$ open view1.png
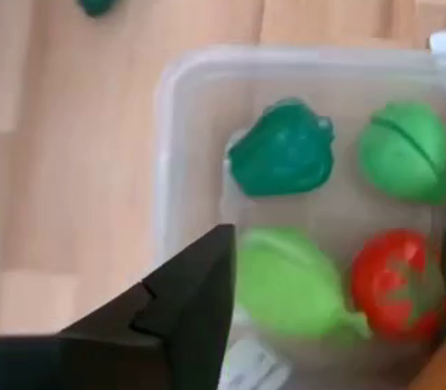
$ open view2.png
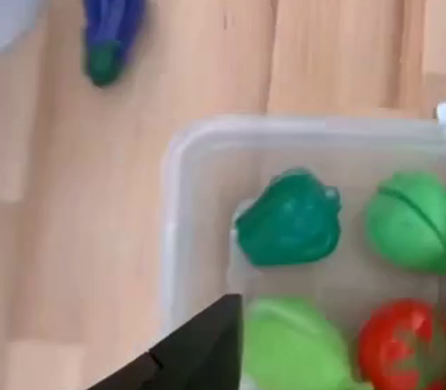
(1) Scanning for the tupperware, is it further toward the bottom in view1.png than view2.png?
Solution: no
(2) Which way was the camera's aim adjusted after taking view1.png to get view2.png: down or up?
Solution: up
